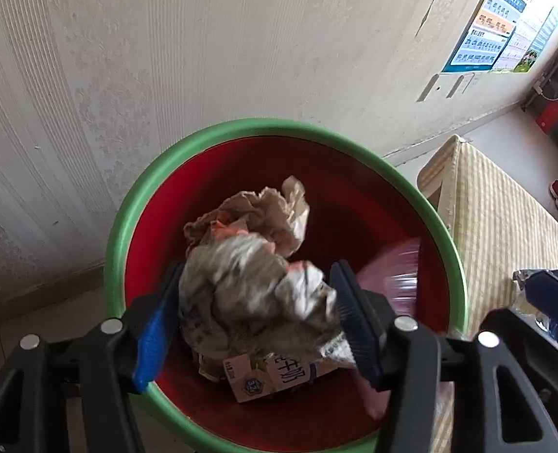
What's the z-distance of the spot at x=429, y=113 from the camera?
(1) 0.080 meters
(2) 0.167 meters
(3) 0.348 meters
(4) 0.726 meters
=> (4)
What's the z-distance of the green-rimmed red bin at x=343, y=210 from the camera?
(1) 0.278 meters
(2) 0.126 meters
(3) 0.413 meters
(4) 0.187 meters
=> (1)
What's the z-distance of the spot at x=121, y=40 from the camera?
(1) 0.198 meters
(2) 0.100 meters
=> (1)
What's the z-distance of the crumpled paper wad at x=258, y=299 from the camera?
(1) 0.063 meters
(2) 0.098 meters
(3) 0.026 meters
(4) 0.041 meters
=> (2)
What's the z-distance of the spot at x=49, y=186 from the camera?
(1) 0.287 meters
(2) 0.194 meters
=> (1)
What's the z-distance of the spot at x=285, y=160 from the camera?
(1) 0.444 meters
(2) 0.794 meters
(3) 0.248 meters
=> (3)
